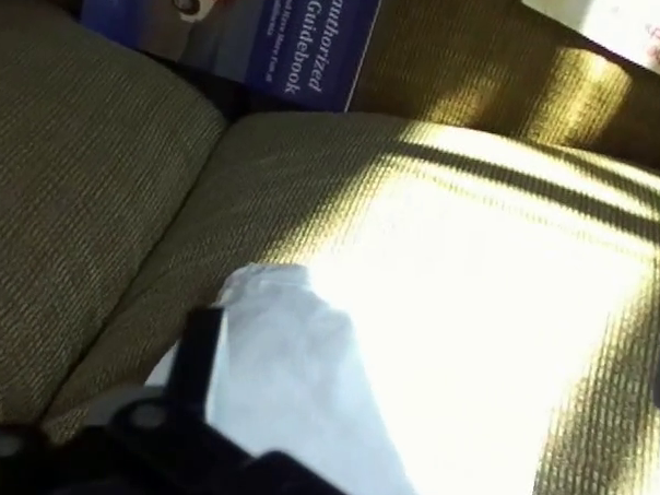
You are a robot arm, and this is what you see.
Can you tell how much farther the camera is from the point at (364, 44) than from the cloth near (292, 370)? A rough figure will do. Answer: Approximately 10 in.
What's the distance between the point at (364, 44) and the cloth near (292, 370)? A rough figure will do. Answer: I get 13 in.
Distance of the point at (578, 254) from the lens? A rough figure will do. Answer: Depth: 18 in.
Taking 20 in as the threshold, is the point at (434, 456) beyond it from the camera? Answer yes or no. Answer: No
What is the Euclidean distance between the point at (434, 456) and the point at (580, 247)? A rough figure will do. Answer: Estimated: 7 in.
